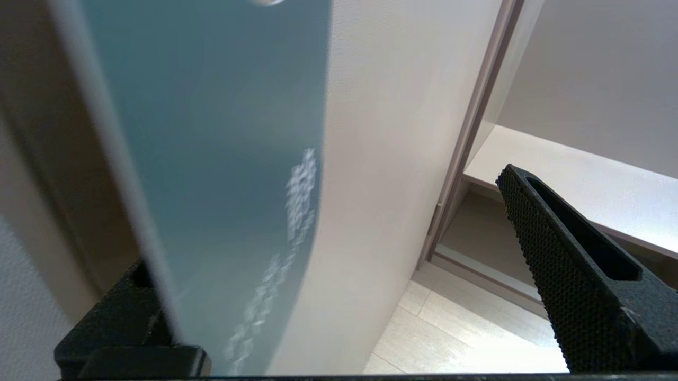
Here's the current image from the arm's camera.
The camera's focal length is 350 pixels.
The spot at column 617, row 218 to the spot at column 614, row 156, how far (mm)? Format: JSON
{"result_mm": 371}
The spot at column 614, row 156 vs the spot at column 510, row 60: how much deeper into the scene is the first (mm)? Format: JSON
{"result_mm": 213}
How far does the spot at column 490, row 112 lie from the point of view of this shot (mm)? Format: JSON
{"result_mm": 1049}
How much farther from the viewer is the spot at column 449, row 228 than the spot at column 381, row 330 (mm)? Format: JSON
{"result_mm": 340}
